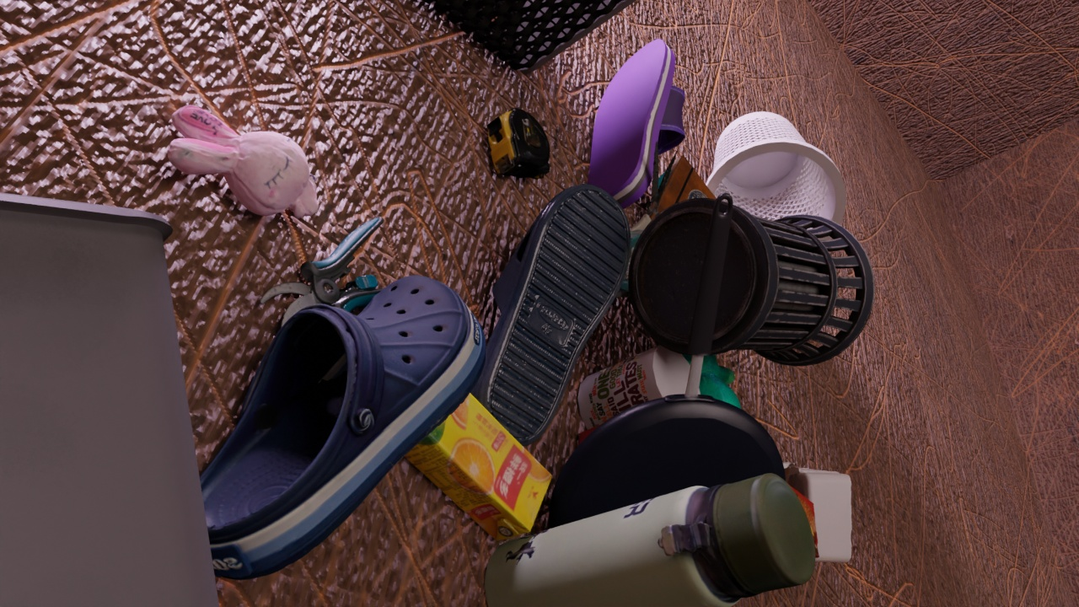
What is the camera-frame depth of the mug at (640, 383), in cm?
74.4
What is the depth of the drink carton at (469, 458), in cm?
57.5
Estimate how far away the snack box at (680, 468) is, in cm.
72.4
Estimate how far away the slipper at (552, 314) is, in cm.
68.7
